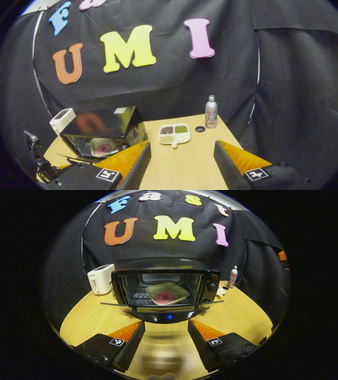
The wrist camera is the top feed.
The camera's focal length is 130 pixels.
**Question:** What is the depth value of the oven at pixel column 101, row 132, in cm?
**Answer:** 37.5 cm

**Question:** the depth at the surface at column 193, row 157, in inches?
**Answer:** 17.2 in

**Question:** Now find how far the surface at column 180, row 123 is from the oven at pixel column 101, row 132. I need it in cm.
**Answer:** 41.4 cm

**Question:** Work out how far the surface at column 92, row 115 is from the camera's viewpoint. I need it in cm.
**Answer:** 51.2 cm

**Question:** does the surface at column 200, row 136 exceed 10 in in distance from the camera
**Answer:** yep

